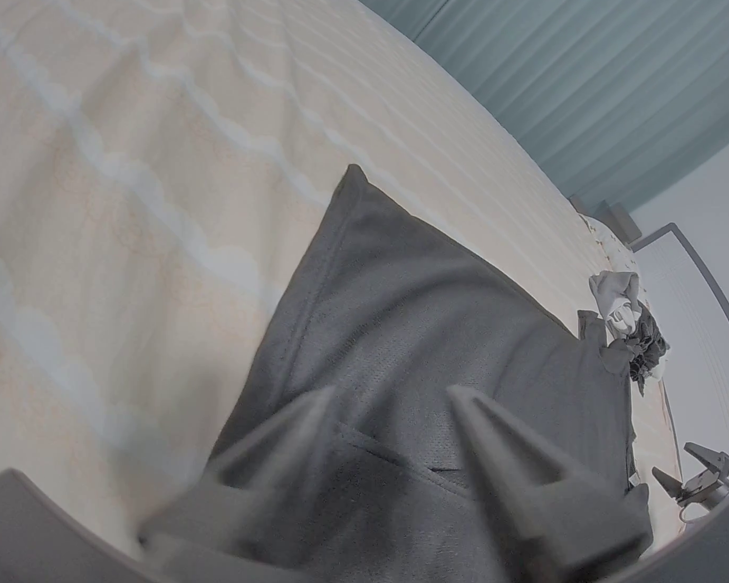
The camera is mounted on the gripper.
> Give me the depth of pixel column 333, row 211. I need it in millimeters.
Close to 164 mm.
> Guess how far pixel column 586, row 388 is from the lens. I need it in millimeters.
Looks like 278 mm.
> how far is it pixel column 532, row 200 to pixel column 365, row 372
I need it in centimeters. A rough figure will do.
The distance is about 62 cm.
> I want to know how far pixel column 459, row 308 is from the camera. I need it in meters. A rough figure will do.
I'd say 0.19 m.
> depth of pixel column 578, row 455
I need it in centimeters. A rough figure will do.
21 cm.
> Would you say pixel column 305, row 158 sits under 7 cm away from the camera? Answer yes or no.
No
